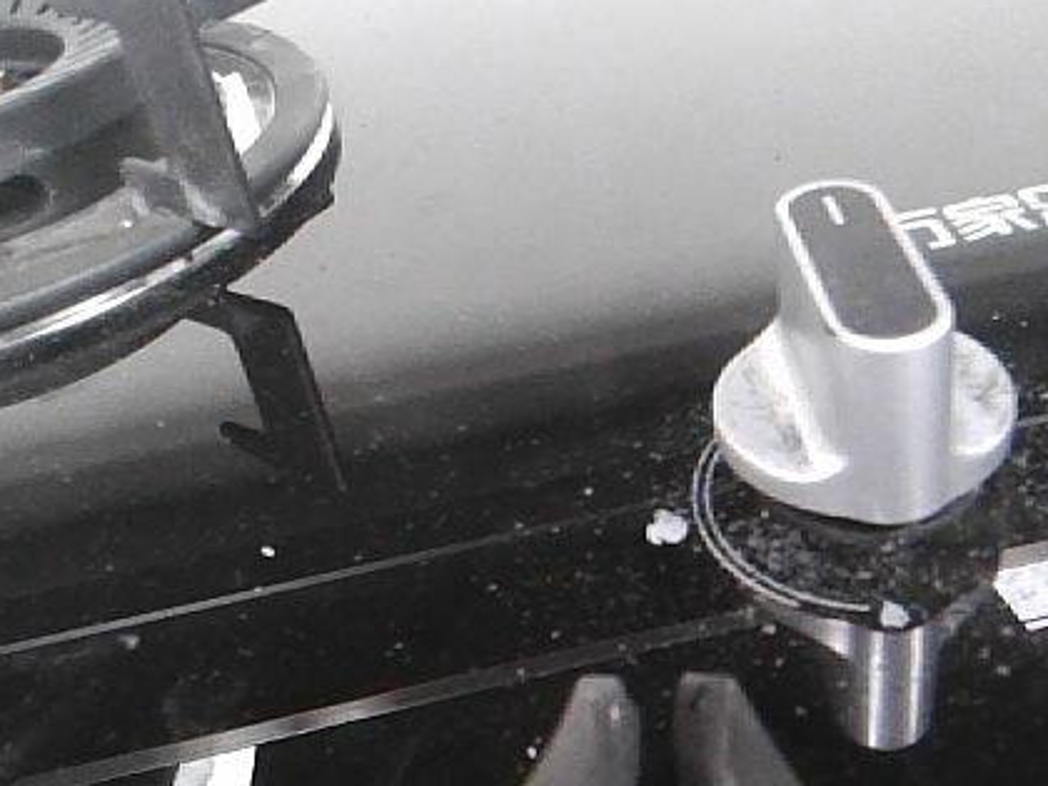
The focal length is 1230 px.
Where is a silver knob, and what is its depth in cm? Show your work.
Location: (867, 415)
Edge pixels: (829, 511), (918, 252)
Size in pixels = sqrt((918 - 829)^2 + (511 - 252)^2) = 274 px
True size ≈ 3.8 cm
Depth = focal length * true size / size in pixels = 1230 * 3.8 / 274 = 17.1 cm
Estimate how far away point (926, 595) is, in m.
0.171
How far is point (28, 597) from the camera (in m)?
0.195
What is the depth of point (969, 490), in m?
0.183
